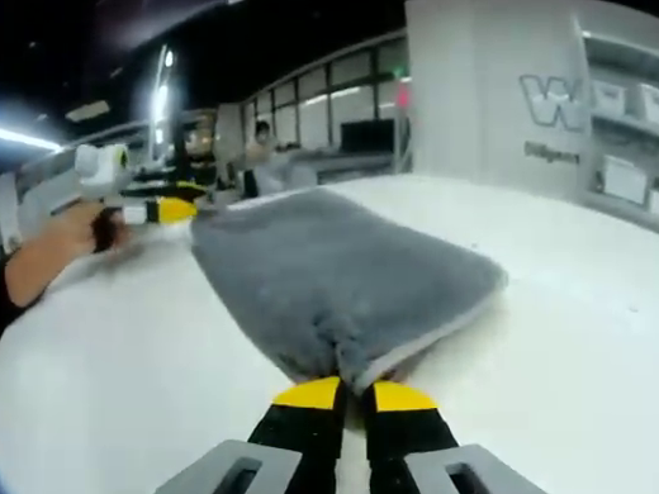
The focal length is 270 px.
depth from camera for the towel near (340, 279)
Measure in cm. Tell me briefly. In this image, the depth of the towel near (340, 279) is roughly 17.9 centimeters.
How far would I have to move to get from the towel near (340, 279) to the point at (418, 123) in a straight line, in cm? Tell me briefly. The point at (418, 123) lies at a distance from the towel near (340, 279) of about 263.0 centimeters.
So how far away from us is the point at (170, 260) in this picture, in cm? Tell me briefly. The distance between the lens and the point at (170, 260) is 31.5 centimeters.
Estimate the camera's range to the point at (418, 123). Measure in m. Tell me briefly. Looking through the camera, the point at (418, 123) is about 2.334 meters away.
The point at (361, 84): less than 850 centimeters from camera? yes
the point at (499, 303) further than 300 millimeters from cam no
